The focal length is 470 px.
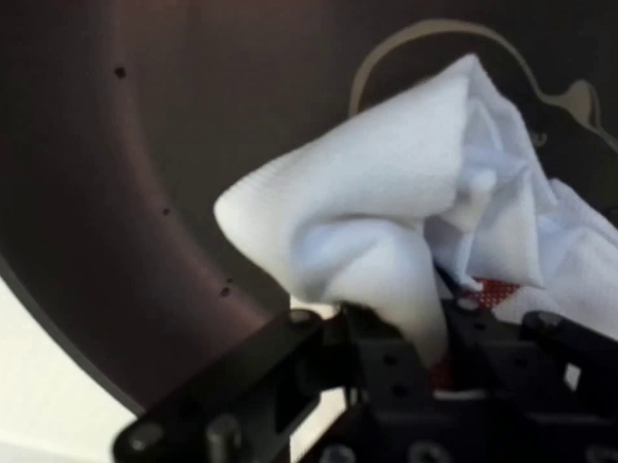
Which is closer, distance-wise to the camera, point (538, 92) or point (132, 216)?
point (538, 92)

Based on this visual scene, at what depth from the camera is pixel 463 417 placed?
0.085 meters

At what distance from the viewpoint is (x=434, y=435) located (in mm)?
75

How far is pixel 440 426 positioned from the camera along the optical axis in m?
0.078

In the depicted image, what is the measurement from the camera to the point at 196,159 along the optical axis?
0.594 ft

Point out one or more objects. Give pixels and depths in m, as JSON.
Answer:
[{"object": "towel", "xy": [364, 173], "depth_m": 0.120}]

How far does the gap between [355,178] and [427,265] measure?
0.031 m

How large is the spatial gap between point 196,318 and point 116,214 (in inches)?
2.19

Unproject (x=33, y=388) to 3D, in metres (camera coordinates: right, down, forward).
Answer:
(-0.194, 0.111, 0.328)

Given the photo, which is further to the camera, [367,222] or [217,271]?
[217,271]

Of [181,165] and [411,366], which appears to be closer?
[411,366]

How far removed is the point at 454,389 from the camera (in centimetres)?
12.5

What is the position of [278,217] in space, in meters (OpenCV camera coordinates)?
(-0.008, -0.004, 0.122)

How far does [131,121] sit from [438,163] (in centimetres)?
11.7

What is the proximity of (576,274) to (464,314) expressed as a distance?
0.052m

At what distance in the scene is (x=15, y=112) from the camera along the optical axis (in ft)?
0.490

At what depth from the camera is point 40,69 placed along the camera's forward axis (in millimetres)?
151

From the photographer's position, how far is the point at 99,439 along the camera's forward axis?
0.343 meters
